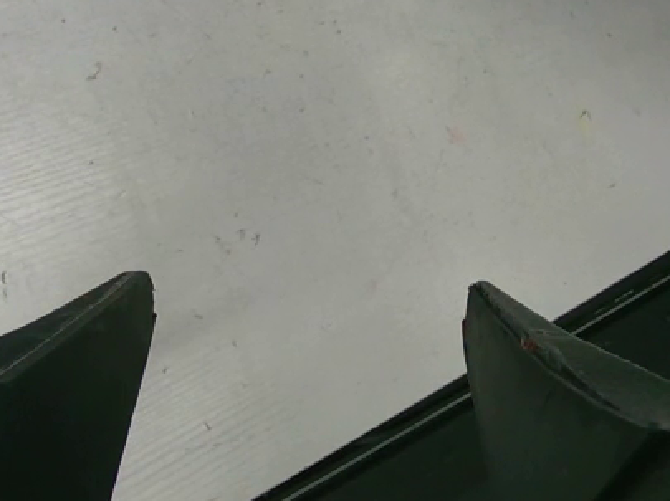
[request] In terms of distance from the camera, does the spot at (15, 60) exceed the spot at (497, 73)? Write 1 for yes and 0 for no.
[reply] 0
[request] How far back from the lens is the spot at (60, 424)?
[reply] 10.1 cm from the camera.
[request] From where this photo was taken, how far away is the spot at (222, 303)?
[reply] I'd say 31.4 cm.
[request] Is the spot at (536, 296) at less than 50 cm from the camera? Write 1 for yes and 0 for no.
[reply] 1
